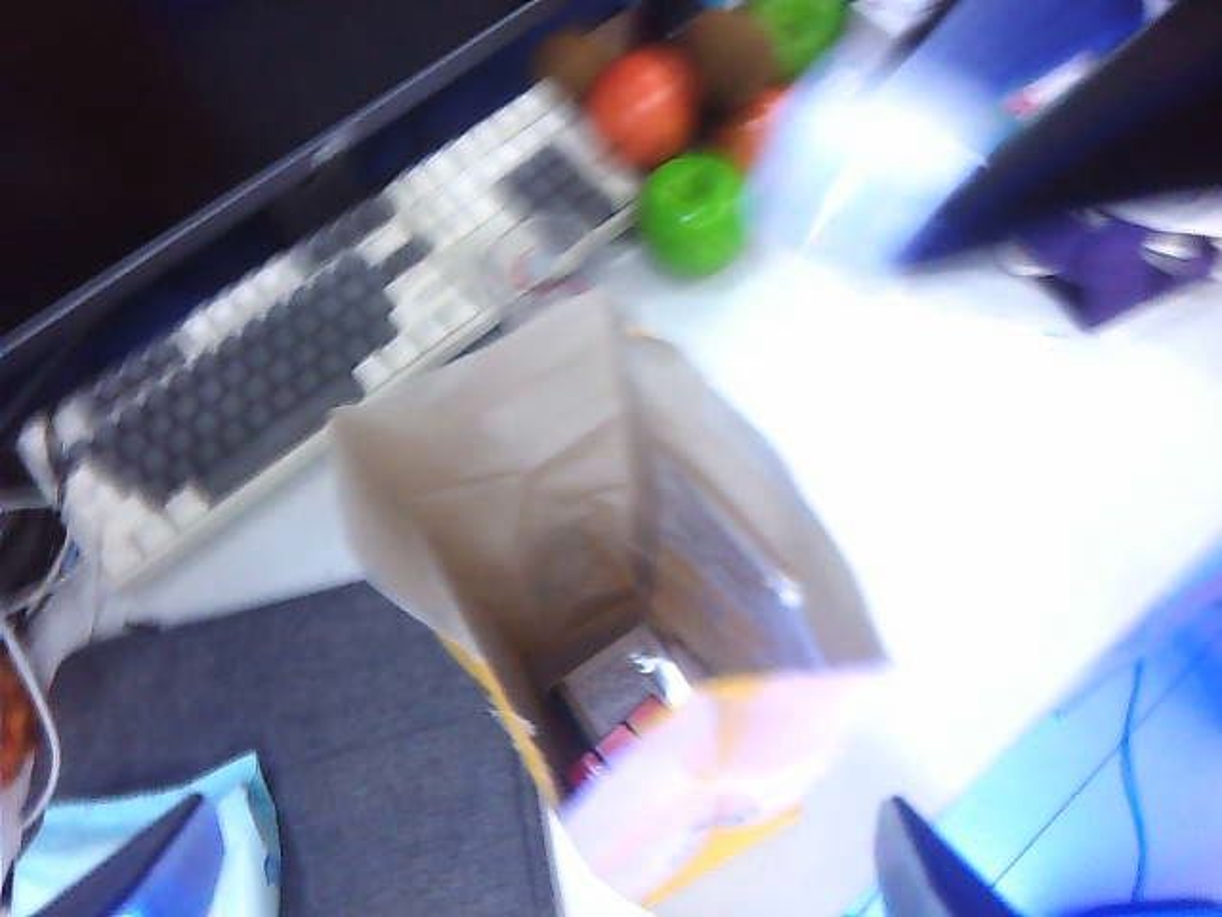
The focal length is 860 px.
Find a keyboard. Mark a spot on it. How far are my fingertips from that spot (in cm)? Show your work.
Where the fingertips would meet: at (542, 808), depth ~ 9.5 cm
Keyboard: at (214, 411), depth ~ 58.2 cm
Ahead = object depth - fingertip depth = 58.2 - 9.5 = 48.7 cm
Right of the fingertips ~ -26.7 cm
Down from the fingertips ~ -7.1 cm
Distance = sqrt(ahead**2 + right**2 + down**2) = sqrt(48.7**2 + (-26.7)**2 + (-7.1)**2) = 56.0 cm
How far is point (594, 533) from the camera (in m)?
0.41
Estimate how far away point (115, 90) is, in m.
0.40
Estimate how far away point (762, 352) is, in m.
0.60
